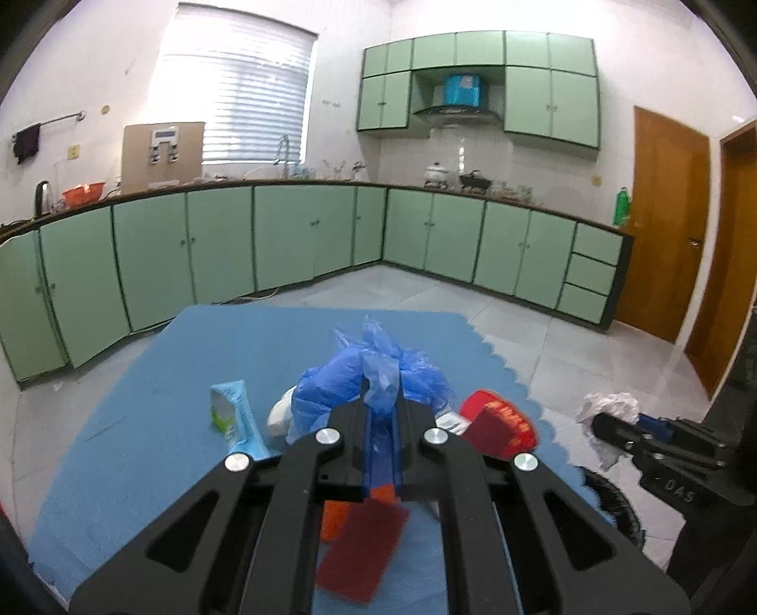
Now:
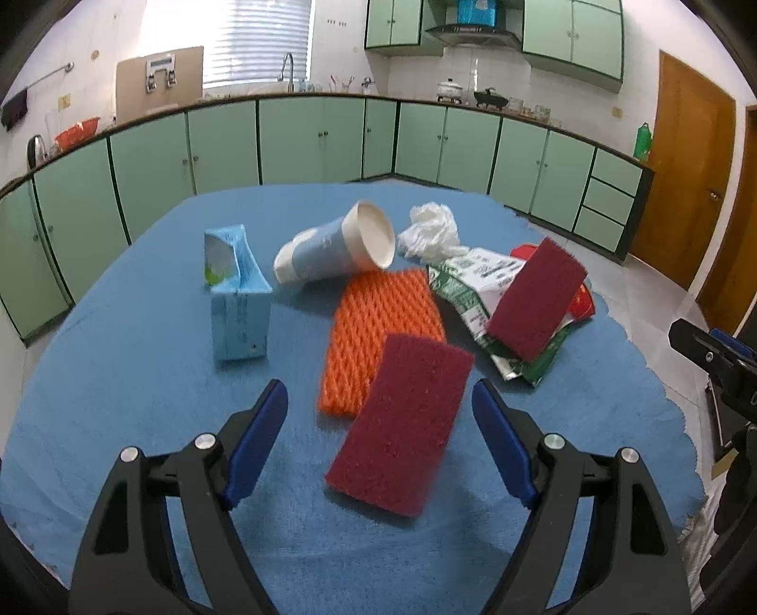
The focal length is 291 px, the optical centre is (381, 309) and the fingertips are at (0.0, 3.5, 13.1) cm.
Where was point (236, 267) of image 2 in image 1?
[239, 423]
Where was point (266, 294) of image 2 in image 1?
[265, 459]
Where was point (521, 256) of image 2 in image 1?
[468, 415]
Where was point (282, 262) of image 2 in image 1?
[276, 420]
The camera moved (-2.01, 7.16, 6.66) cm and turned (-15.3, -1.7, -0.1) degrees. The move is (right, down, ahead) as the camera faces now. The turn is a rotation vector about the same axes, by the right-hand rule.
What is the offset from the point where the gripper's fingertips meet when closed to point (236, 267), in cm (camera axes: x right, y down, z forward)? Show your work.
Match in image 1: (239, 423)
Lens distortion: too large to triangulate
Estimated depth ~ 17.4 cm
Right of the camera ~ -9.6 cm
Down from the camera ~ -2.8 cm
Offset = (right, down, depth) - fingertips = (-9.6, -2.8, 17.4) - (0.0, 3.5, 13.1) = (-9.6, -6.3, 4.3) cm
Between the fingers? no
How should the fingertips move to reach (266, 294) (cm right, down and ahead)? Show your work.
Match in image 1: (265, 459)
Lens distortion: too large to triangulate
Estimated depth ~ 15.1 cm
Right of the camera ~ -6.3 cm
Down from the camera ~ -0.8 cm
Offset = (right, down, depth) - fingertips = (-6.3, -0.8, 15.1) - (0.0, 3.5, 13.1) = (-6.3, -4.3, 2.0) cm
Between the fingers? no
